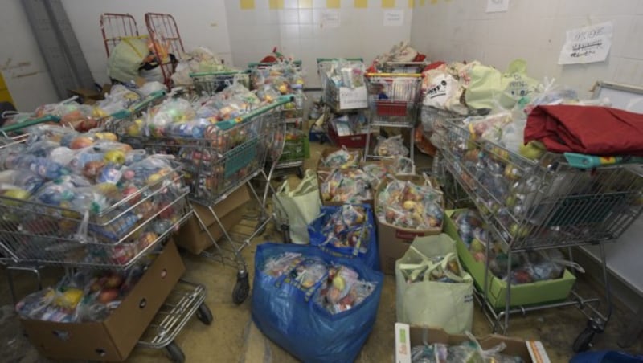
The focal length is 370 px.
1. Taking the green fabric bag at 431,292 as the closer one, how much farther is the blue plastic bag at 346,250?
Approximately 0.3 m.
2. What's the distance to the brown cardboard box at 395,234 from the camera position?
The depth is 1.8 m.
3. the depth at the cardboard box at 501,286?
The camera is 1.5 m from the cardboard box at 501,286.
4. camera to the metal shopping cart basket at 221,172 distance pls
It's 1.7 m away.
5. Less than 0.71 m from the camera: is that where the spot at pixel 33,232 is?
No.
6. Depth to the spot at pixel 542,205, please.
I'd estimate 1.3 m.
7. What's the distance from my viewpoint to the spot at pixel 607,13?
It's 1.7 m away.
